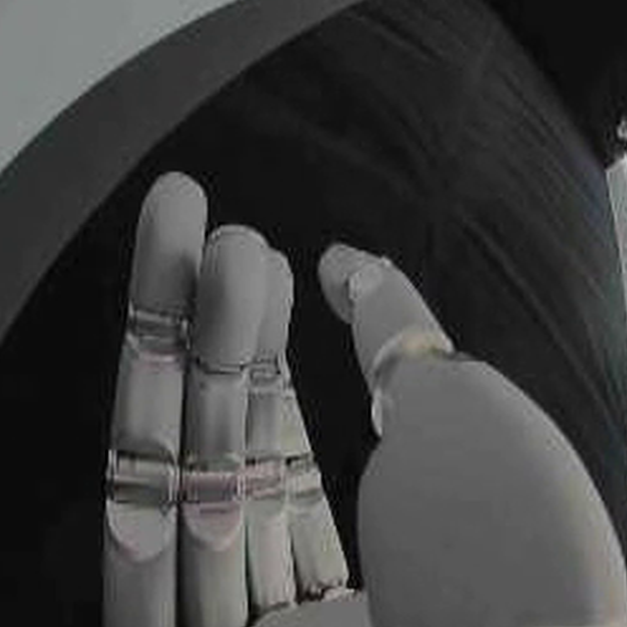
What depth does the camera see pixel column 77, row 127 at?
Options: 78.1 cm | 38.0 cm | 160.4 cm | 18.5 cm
18.5 cm
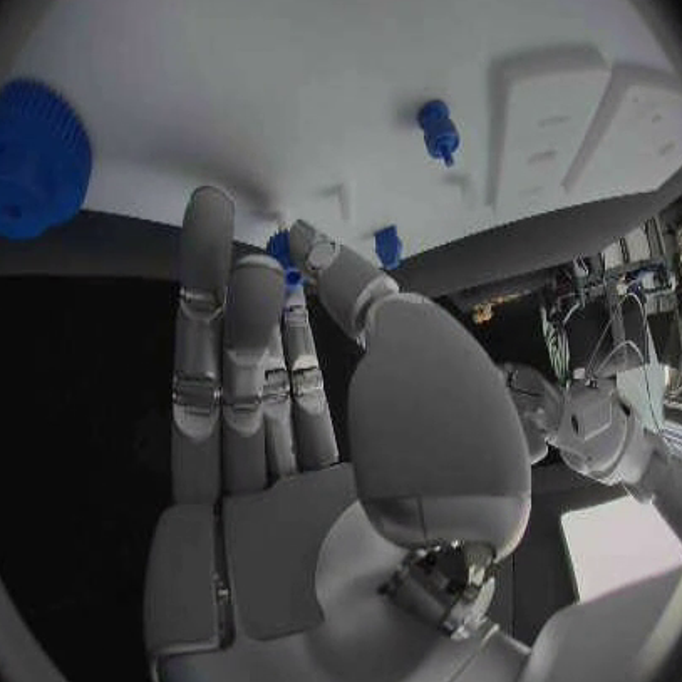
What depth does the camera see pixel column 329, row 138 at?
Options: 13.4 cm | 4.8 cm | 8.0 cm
8.0 cm
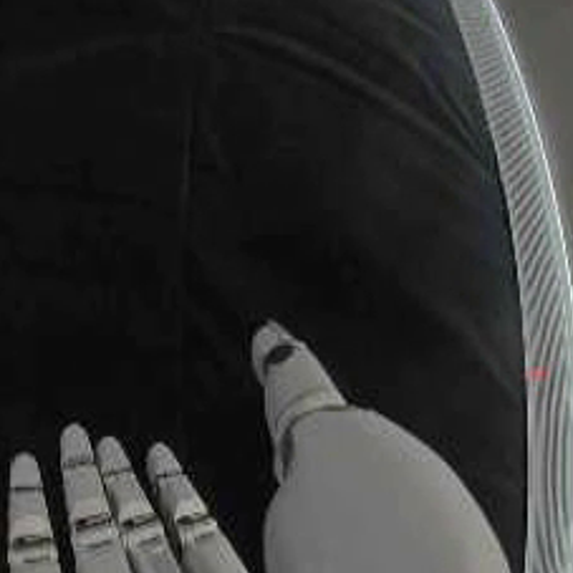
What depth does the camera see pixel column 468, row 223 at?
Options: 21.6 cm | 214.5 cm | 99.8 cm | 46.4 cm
99.8 cm
